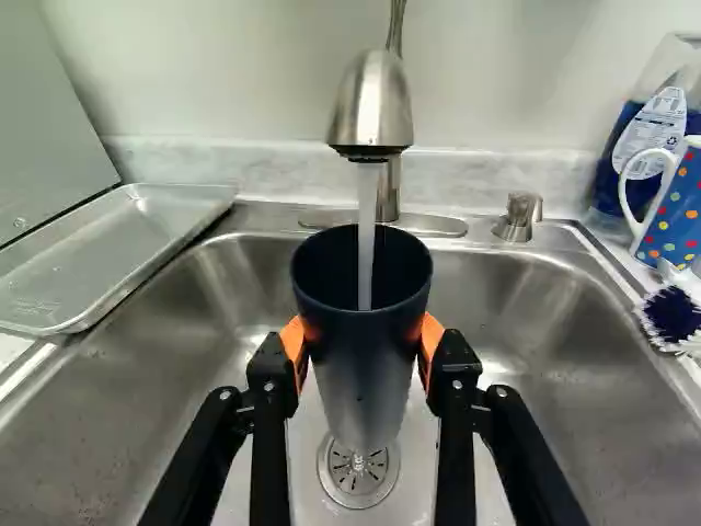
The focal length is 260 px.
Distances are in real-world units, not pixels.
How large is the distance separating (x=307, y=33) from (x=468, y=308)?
0.46m

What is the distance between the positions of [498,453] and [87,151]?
64.6 cm

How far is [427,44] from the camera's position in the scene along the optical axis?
1.142 ft

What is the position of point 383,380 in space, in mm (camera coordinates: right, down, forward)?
(12, 54, 133)

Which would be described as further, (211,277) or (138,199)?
(138,199)

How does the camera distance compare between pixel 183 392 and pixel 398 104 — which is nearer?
pixel 398 104

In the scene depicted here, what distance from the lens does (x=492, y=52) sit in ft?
1.13

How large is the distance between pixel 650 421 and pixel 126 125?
2.715 ft

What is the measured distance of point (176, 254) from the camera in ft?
1.13

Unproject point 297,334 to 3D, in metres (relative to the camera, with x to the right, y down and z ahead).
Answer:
(-0.039, 0.038, 0.161)

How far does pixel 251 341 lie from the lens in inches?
18.33

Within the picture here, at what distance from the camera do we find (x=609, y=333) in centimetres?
27.2

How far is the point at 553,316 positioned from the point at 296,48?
1.689ft

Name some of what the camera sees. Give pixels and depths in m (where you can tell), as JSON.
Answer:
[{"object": "spotted mug", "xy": [670, 214]}, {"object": "tap", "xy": [371, 104], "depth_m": 0.136}, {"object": "sink", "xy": [548, 318], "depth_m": 0.350}, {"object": "dark cup", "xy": [362, 330]}, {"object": "drain", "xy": [358, 475], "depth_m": 0.341}, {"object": "metal tray", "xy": [122, 247], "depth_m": 0.370}]

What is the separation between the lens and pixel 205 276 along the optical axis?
1.263 ft

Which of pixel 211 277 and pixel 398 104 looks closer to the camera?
pixel 398 104

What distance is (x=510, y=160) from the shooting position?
0.40 m

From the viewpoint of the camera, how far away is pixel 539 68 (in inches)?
13.64
